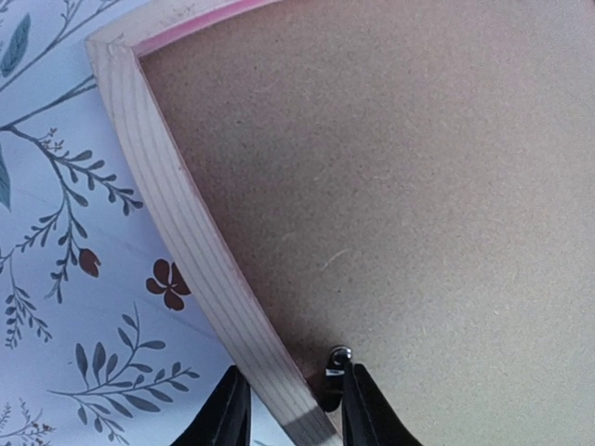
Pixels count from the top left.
Question: is the spot at x=337, y=354 further away than 10 inches from cam
Answer: No

Question: Need depth of the spot at x=341, y=201 from the camera. Use inches. Round it. Digits only.
Answer: 4

Question: Of the two, the spot at x=517, y=333 and the spot at x=102, y=337, which one is farther back?
Answer: spot at x=517, y=333

